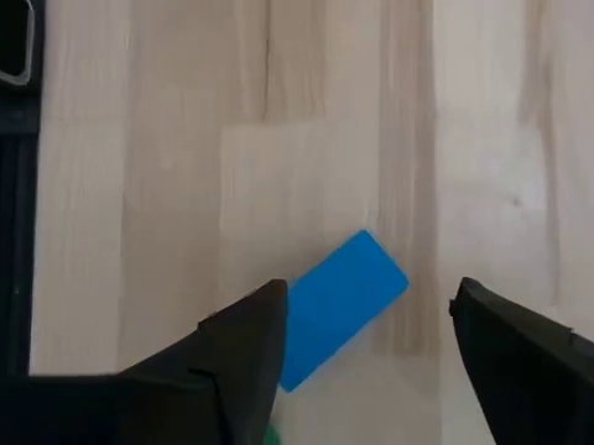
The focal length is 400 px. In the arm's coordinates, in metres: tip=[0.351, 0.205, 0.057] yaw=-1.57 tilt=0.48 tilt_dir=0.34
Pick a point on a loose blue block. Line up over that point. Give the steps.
Loose blue block: at (335, 307)
Going straight down, the gripper lands at: (386, 283)
Offset right in the image ≈ -0.019 m
Offset up in the image ≈ -0.008 m
Image right, in the arm's axes = (cos(yaw), sin(yaw)) = (cos(-1.57), sin(-1.57)) = (0.001, -1.000)
Image up, in the arm's axes = (-sin(yaw), cos(yaw)) = (1.000, 0.001)
Move = offset right · image right + offset up · image up = -0.019 · (0.001, -1.000) + (-0.008) · (1.000, 0.001) = (-0.008, 0.019) m
Goal = tip + move = (0.351, 0.205) + (-0.008, 0.019) = (0.343, 0.224) m
Distance to move = √((-0.008)² + 0.019²) = 0.021 m
Lined up before the move (within 0.02 m)? 0.021 ≥ 0.02, so no
